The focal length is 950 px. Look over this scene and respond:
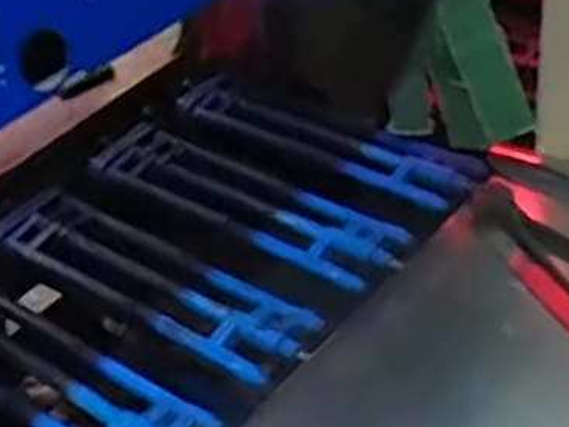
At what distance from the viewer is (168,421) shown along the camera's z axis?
0.802 metres

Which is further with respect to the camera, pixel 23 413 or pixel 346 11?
pixel 346 11

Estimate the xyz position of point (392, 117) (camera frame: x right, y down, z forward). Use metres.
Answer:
(0.123, -0.107, 1.080)

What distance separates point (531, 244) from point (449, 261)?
3.08 inches

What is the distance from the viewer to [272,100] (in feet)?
3.912

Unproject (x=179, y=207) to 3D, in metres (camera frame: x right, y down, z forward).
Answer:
(-0.114, -0.005, 1.069)

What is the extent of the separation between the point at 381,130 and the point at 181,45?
0.993ft

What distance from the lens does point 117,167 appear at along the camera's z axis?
1.131m

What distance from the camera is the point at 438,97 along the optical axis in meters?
0.983

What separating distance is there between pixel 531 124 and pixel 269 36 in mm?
345

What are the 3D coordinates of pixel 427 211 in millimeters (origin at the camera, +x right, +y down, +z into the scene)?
(154, -1, 1013)

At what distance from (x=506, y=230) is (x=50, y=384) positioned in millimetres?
441

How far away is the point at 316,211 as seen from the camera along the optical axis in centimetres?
102.4

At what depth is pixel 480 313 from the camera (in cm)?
82.4

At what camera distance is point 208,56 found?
48.44 inches

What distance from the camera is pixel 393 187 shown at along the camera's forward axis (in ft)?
3.450

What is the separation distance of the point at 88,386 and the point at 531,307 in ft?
1.311

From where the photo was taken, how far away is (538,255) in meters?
0.852

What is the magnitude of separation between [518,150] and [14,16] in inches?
25.61
